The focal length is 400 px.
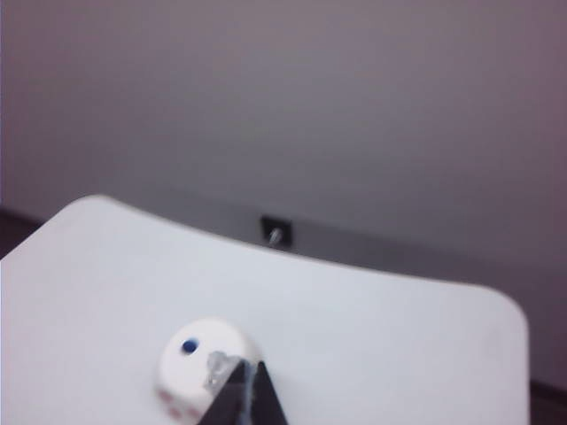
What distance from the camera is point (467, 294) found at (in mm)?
515

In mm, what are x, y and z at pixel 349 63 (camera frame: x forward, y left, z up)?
(713, -108, 261)

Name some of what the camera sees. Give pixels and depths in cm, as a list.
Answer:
- table (372, 336): 47.8 cm
- dice (199, 363): 37.5 cm
- fixture (276, 232): 108.4 cm

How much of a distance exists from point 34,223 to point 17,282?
1268 mm

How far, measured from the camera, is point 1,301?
0.560 m

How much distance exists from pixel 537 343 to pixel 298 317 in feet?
2.674

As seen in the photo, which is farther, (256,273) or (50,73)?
(50,73)

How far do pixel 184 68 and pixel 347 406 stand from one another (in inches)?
28.73

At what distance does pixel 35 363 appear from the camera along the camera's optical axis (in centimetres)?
48.0

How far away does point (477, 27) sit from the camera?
602 mm

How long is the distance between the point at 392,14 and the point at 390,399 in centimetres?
55.2

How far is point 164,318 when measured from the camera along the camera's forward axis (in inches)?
20.44

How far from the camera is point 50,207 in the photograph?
152.2cm

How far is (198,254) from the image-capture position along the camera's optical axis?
604 millimetres

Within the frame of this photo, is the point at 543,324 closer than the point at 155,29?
No

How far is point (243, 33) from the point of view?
0.757m

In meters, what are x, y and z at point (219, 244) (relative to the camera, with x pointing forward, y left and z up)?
(0.617, 0.106, -0.052)

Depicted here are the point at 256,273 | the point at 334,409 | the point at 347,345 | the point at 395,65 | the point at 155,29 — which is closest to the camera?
the point at 334,409
